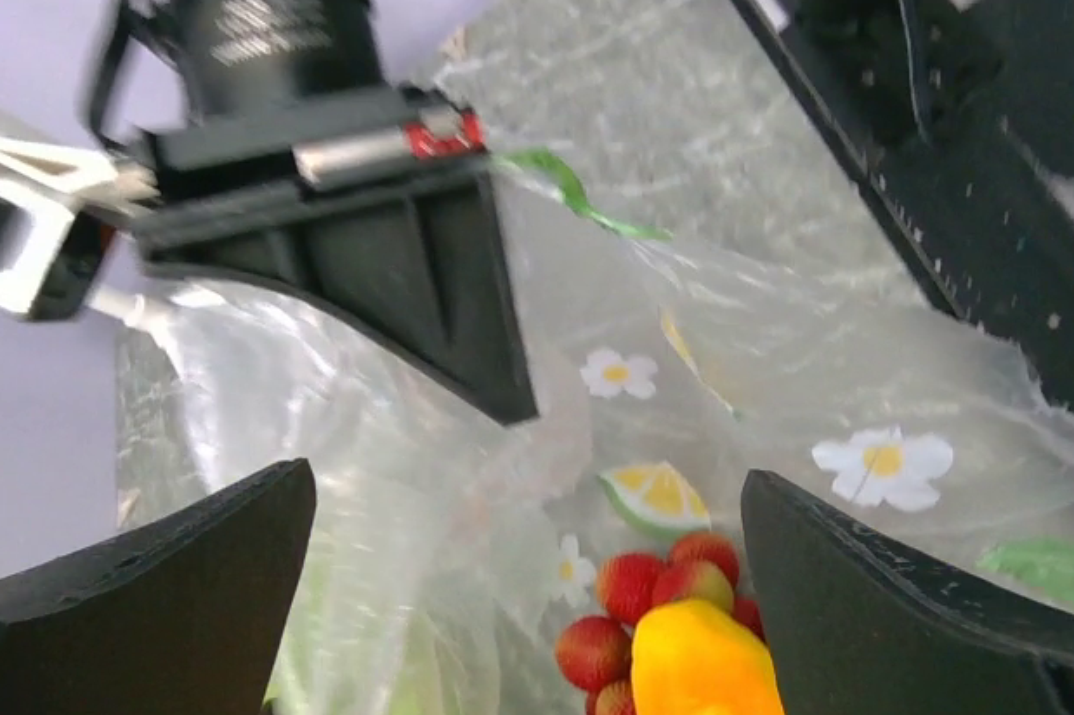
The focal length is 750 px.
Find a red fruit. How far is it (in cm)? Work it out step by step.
Pixel: (592, 648)
Edge pixels: (577, 620), (610, 682)
Apparent size = √((610 - 577)² + (682 - 620)²) = 70 px
True size ≈ 3.3 cm
Depth = focal length · true size / apparent size = 750 · 3.3 / 70 = 35.4 cm
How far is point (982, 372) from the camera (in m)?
0.356
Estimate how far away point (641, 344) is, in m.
0.461
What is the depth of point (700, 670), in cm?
28.6
